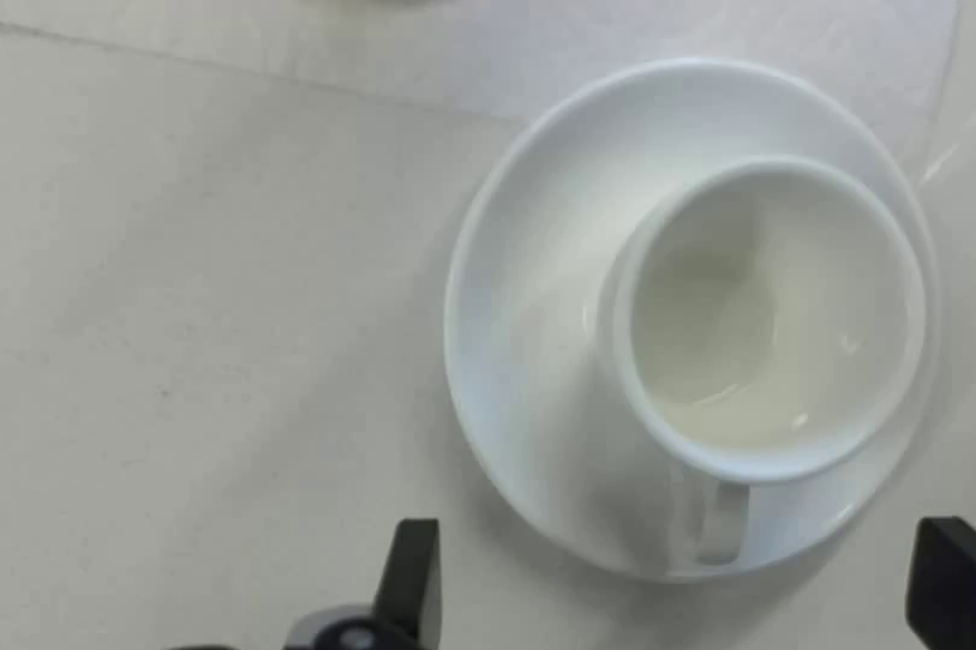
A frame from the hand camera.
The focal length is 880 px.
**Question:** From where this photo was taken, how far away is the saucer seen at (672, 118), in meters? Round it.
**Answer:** 0.20 m.

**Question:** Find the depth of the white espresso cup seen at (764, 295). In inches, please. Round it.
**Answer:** 8 in.

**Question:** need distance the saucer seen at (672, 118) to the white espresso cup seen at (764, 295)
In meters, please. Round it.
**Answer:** 0.05 m.

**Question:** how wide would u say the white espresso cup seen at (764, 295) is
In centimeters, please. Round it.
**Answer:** 6 cm.

